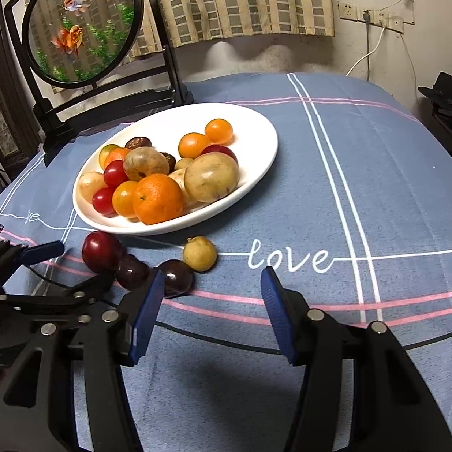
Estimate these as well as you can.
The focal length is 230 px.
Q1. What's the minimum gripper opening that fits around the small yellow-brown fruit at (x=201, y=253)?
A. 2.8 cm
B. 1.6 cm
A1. A. 2.8 cm

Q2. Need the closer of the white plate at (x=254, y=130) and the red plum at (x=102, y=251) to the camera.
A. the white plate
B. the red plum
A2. B. the red plum

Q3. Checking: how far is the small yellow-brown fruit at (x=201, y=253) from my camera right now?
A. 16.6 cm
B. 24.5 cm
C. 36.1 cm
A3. A. 16.6 cm

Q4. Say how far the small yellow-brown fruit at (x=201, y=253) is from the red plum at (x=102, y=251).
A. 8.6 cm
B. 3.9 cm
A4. A. 8.6 cm

